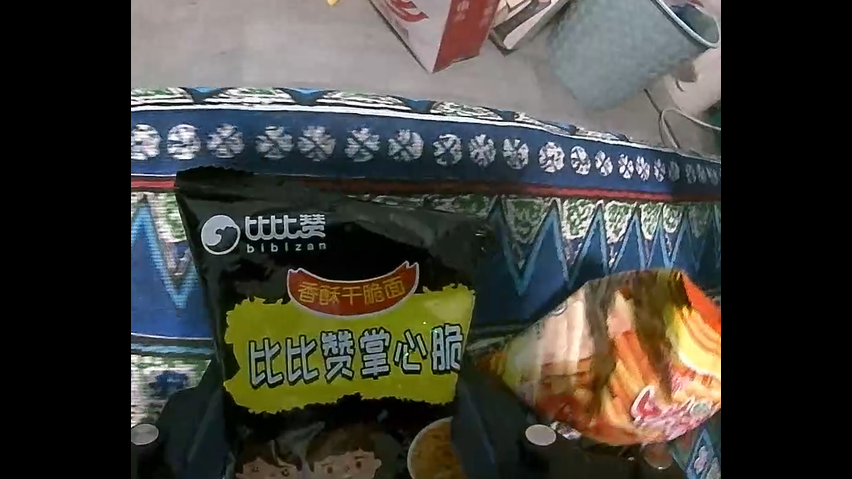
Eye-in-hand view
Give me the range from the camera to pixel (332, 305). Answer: 97 millimeters
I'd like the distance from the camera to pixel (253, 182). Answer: 98 millimeters
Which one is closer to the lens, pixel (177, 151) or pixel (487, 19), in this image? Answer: Pixel (177, 151)
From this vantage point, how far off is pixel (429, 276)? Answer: 104 millimeters
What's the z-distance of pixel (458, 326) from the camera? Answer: 105 millimeters
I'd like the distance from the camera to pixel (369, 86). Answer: 589 millimeters
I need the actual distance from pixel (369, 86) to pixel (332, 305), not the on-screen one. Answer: 551 millimeters
